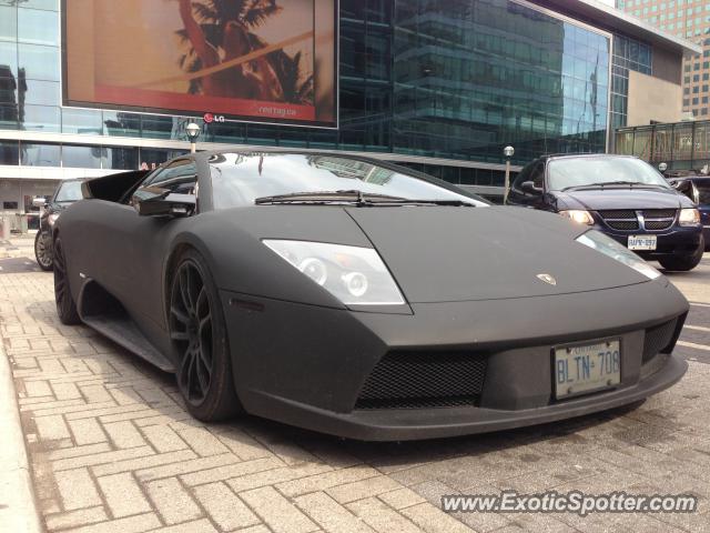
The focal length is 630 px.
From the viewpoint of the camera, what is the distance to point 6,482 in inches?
77.6

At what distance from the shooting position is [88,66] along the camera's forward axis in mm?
36594

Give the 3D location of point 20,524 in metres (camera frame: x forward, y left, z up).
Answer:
(1.72, 0.91, -0.70)

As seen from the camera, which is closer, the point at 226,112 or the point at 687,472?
the point at 687,472

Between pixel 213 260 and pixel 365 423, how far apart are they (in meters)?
0.89

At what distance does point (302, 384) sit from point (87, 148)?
37.9 metres

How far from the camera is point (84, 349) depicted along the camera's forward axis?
4.08m

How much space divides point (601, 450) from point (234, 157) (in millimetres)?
2195

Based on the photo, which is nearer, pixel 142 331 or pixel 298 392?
pixel 298 392

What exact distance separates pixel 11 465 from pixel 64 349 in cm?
214

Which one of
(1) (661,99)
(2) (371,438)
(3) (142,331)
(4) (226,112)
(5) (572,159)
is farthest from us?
(1) (661,99)

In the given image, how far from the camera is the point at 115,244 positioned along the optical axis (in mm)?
3604

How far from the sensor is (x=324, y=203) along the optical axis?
2723mm

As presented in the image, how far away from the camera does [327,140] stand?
146 ft

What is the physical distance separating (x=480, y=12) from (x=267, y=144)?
2089 centimetres

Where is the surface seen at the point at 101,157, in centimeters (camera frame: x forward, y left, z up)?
(3666, 1473, 635)

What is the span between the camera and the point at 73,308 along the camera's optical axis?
4.71 metres

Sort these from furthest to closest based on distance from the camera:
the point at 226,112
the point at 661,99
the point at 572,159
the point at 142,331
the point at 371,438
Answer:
1. the point at 661,99
2. the point at 226,112
3. the point at 572,159
4. the point at 142,331
5. the point at 371,438

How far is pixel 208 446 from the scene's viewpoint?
235 centimetres

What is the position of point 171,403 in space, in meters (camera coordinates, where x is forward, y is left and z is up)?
(2.90, 0.84, -0.63)

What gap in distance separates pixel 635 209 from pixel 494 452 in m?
5.76

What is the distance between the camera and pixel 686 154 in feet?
155

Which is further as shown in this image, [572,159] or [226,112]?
[226,112]
